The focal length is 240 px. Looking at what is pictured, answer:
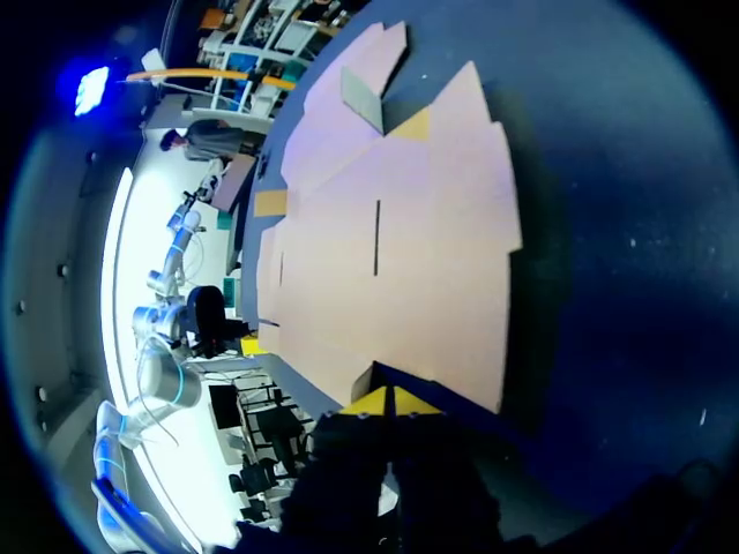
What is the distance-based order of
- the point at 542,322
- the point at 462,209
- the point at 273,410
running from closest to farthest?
the point at 542,322 → the point at 462,209 → the point at 273,410

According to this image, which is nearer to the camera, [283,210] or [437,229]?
[437,229]

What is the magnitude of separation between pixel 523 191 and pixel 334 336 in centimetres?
14.8

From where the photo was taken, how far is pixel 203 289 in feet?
0.975

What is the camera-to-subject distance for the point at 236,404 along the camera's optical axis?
1.508 m

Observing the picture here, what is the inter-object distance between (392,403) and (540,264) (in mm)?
81

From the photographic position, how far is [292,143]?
0.965 feet

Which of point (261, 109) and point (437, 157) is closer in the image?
point (437, 157)

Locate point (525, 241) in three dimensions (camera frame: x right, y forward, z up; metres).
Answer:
(0.047, 0.070, 0.018)

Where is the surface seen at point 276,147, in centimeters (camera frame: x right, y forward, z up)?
(-24.7, 42.6, 33.6)

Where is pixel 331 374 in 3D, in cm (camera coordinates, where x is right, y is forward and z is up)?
(-4.1, 17.1, -5.8)

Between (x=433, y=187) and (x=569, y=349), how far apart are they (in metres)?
0.086

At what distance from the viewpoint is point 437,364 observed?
98 millimetres

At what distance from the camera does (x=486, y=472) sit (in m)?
0.076

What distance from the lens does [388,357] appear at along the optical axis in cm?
12.4

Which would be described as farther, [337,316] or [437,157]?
[337,316]

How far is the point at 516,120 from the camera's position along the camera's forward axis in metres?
0.067

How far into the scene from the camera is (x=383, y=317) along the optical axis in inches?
5.00

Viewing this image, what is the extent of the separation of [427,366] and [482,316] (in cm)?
3.5

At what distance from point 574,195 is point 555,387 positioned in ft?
0.204

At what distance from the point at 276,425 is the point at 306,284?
2.529m

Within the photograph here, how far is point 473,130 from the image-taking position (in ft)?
0.267

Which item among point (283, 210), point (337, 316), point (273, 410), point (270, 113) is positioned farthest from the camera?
point (270, 113)
